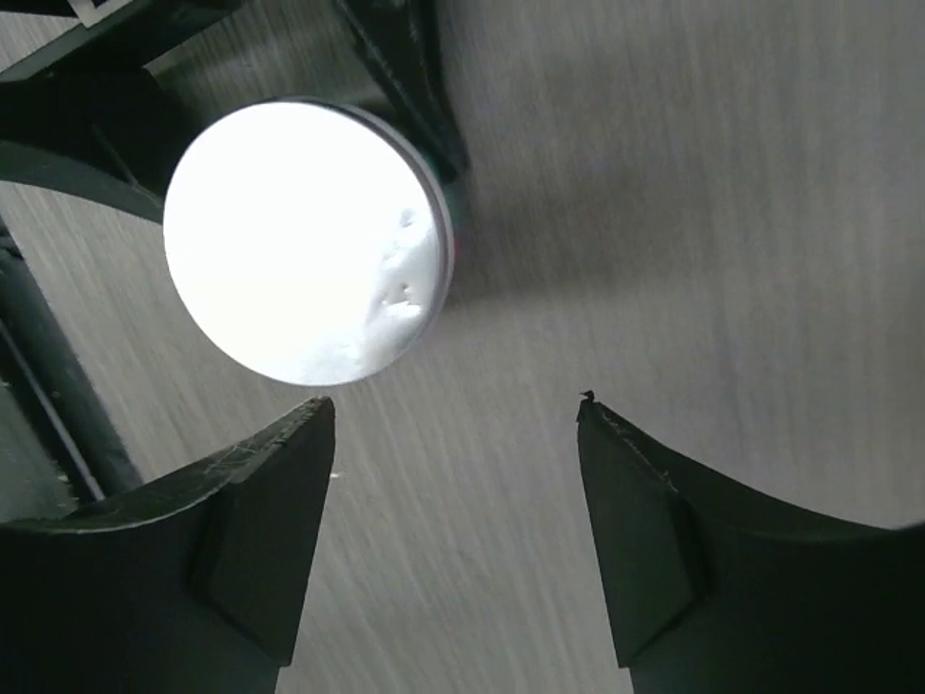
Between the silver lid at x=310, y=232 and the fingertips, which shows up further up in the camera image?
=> The silver lid at x=310, y=232
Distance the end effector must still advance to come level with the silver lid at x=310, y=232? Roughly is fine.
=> 0.04 meters
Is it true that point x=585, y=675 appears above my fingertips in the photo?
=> No
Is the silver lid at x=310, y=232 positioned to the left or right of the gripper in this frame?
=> Left
